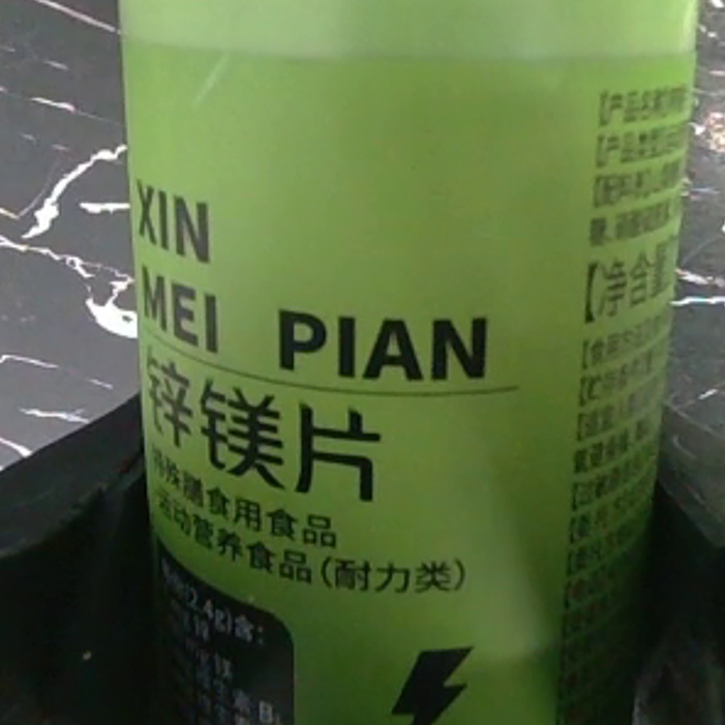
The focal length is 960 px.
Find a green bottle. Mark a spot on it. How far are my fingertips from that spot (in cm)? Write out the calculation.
Where the fingertips would meet: pixel (402, 351), depth ≈ 14.9 cm
Green bottle: pixel (407, 23), depth ≈ 6.2 cm
Ahead = object depth - fingertip depth = 6.2 - 14.9 = -8.7 cm
Right of the fingertips ≈ 0.1 cm
Down from the fingertips ≈ -3.2 cm
Straight-line distance = √(ahead² + right² + down²) = √((-8.7)² + 0.1² + (-3.2)²) = 9.3 cm
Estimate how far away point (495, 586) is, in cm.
7.4
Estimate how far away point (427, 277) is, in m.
0.07
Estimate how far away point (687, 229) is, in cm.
16.8
